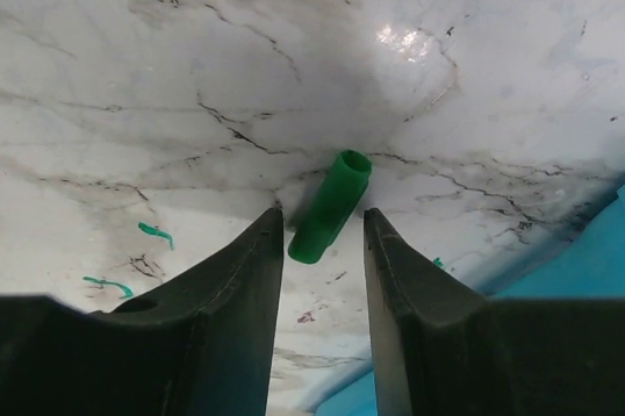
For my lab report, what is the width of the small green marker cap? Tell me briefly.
Just about 12 mm.

